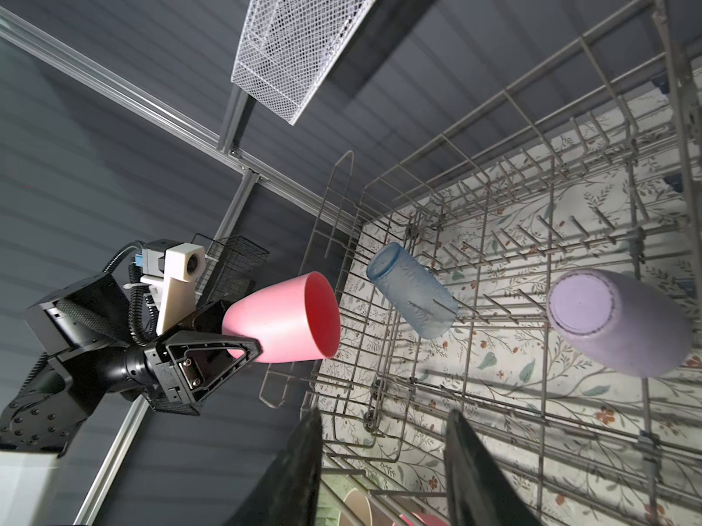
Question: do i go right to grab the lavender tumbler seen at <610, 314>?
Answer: yes

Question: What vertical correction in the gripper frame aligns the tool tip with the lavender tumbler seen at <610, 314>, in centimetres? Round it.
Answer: 3 cm down

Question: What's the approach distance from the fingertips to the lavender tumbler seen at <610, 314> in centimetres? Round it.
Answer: roughly 10 cm

